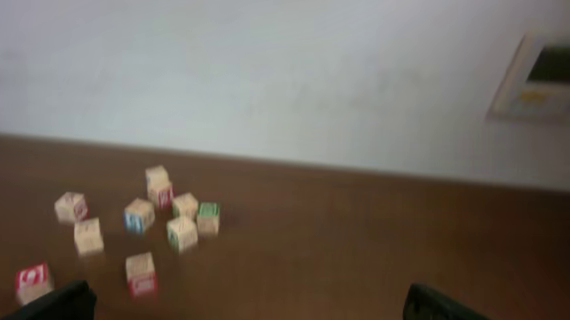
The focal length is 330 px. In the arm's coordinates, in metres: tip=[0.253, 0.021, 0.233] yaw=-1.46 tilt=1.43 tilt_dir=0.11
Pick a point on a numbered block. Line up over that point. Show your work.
Numbered block: at (35, 284)
Where the gripper would land: below the picture
Offset right in the picture ~ -0.227 m
Offset up in the picture ~ 0.173 m
Picture right, in the arm's axes = (cos(yaw), sin(yaw)) = (cos(-1.46), sin(-1.46)) = (0.111, -0.994)
Picture up, in the arm's axes = (-sin(yaw), cos(yaw)) = (0.994, 0.111)
Move = offset right * picture right + offset up * picture up = -0.227 * (0.111, -0.994) + 0.173 * (0.994, 0.111) = (0.147, 0.245) m
Goal = tip + move = (0.253, 0.021) + (0.147, 0.245) = (0.400, 0.266) m
Distance to move = sqrt(0.147**2 + 0.245**2) = 0.286 m
Lined up before moving (within 0.02 m)? 0.286 >= 0.02, so no
